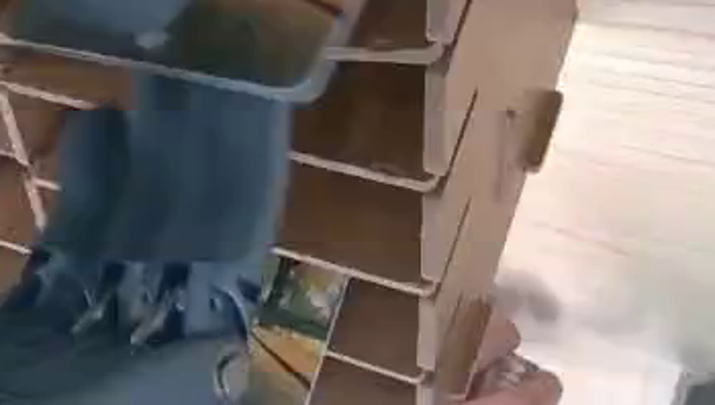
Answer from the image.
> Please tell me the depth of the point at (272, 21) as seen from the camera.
4.8 inches, roughly.
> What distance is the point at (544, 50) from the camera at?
Around 8.9 inches.
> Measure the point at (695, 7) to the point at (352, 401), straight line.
About 5.3 inches.
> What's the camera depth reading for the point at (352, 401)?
About 8.4 inches.
